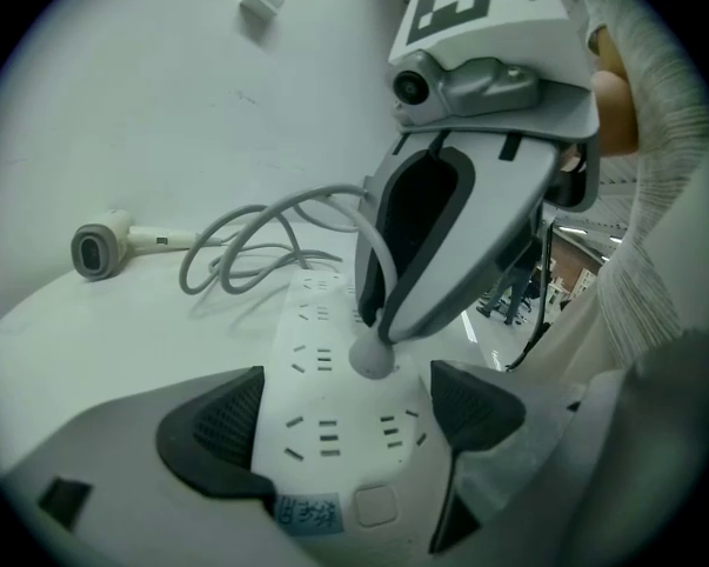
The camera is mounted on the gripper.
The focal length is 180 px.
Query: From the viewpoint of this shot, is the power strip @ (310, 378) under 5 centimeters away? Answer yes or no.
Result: No.
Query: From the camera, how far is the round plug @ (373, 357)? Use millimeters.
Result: 90 millimeters.
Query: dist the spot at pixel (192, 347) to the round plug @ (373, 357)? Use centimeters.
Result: 12.9 centimeters.
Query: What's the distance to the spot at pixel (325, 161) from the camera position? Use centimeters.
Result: 61.9 centimeters.
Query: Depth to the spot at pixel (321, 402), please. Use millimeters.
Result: 65 millimeters.
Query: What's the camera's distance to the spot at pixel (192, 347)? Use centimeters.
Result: 9.8 centimeters.
